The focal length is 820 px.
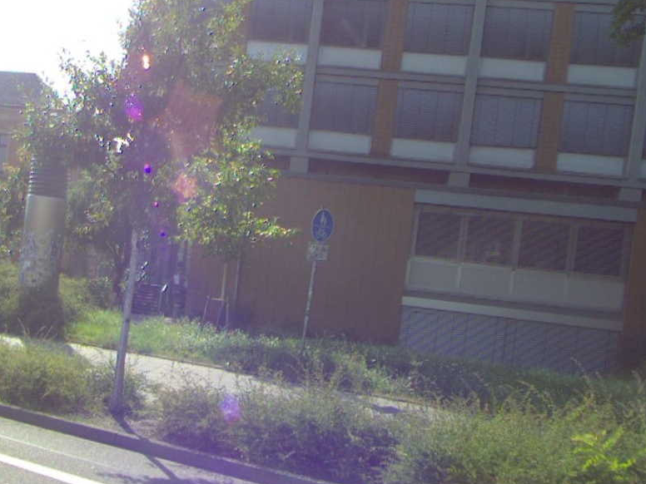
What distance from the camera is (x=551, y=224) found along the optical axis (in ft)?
80.2

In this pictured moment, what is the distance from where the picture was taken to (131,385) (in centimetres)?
985

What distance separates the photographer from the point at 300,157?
36850 mm

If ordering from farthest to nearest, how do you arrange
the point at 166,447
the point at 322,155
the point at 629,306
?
the point at 322,155 > the point at 629,306 > the point at 166,447

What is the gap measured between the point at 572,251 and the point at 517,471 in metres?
18.6

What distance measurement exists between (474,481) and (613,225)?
18.8 metres

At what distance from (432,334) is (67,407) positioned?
1641cm

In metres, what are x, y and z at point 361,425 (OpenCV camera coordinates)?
(0.36, 1.73, 8.12)

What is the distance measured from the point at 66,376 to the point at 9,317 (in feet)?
28.2

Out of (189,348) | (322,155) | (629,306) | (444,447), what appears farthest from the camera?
(322,155)

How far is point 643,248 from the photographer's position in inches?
949

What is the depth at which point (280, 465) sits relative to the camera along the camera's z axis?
7784mm

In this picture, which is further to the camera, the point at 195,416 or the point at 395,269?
the point at 395,269

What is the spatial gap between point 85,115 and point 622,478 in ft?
19.9

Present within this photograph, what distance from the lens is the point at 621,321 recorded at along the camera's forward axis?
953 inches

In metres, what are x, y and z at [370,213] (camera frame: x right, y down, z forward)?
(1.29, -0.79, 24.59)

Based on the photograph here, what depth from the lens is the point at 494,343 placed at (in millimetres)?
24243

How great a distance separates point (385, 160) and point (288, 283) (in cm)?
1352

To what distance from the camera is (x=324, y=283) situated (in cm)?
2450

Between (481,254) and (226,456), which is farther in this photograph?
(481,254)

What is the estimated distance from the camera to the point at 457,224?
970 inches

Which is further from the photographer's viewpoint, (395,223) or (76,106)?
(395,223)

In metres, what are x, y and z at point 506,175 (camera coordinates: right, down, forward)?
(7.48, -2.61, 36.75)
